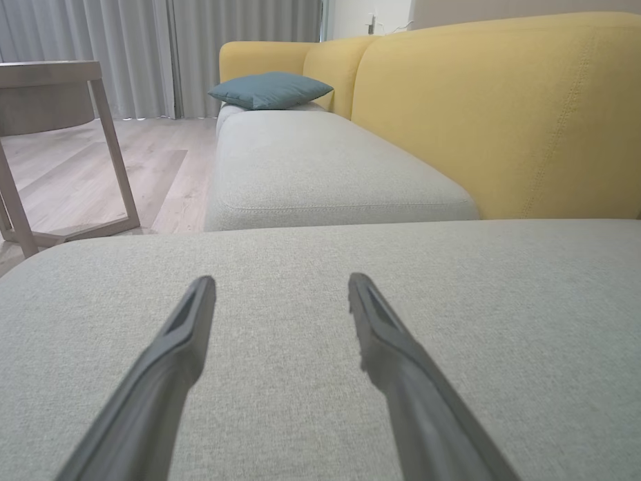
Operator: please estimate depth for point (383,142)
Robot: The distance from the camera to point (383,142) is 1.061 meters.
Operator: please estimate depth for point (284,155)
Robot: The distance from the camera to point (284,155) is 0.818 meters.
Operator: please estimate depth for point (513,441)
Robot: The distance from the camera to point (513,441) is 0.213 meters.
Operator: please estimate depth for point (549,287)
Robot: The distance from the camera to point (549,287) is 0.356 meters.
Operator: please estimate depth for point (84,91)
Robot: The distance from the camera to point (84,91) is 0.868 meters.
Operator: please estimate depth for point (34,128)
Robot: The distance from the camera to point (34,128) is 0.748 meters.
